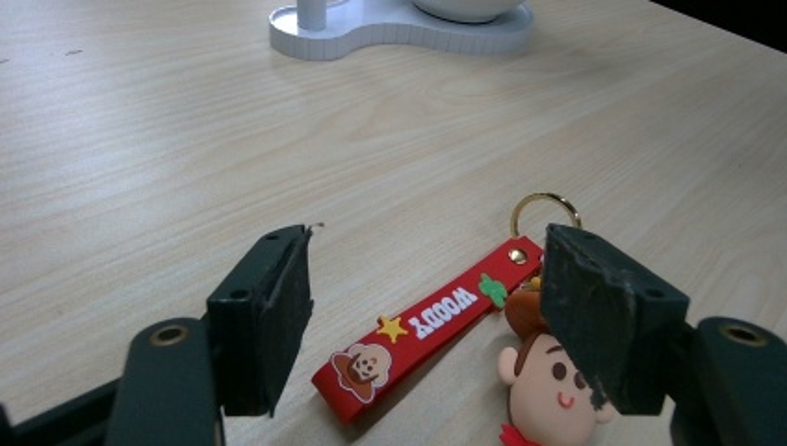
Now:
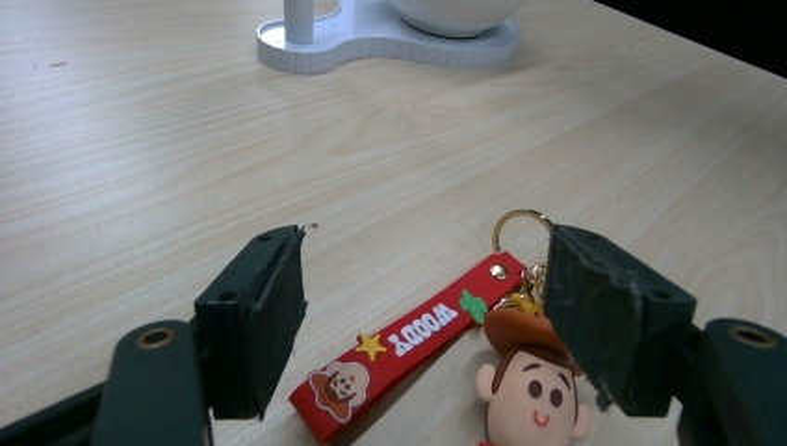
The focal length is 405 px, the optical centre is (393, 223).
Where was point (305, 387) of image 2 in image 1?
[327, 368]
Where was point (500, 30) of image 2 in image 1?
[514, 15]
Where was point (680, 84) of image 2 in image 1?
[699, 69]
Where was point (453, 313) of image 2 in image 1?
[473, 296]
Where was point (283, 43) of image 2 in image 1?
[296, 30]
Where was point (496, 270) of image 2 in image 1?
[515, 255]
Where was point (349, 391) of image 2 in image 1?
[372, 372]
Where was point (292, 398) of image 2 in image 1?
[314, 379]
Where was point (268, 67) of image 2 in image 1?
[281, 54]
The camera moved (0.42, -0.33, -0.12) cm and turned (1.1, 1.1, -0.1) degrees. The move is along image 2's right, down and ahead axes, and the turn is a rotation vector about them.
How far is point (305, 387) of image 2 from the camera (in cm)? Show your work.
In image 1: (327, 368)
Lens distortion: small
With the camera's turn undone = (327, 368) rotated by (-1.1, -1.1, 0.1) degrees = (318, 377)
Shift in x = 318 - 305 = 13 px
Pixels from centre = 318 - 393 = -75 px
Depth = (focal length * move right - pixels from centre * move ahead) / shift = (405 * 0.42 - (-75) * (-0.12)) / 13 = (170.1 - 9) / 13 = 161.1 / 13 = 12.4 cm
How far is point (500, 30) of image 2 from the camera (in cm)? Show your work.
In image 1: (514, 15)
Lens distortion: small
With the camera's turn undone = (514, 15) rotated by (-1.1, -1.1, 0.1) degrees = (505, 26)
Shift in x = 505 - 500 = 5 px, too small to triangulate
Depth: about 35.9 cm
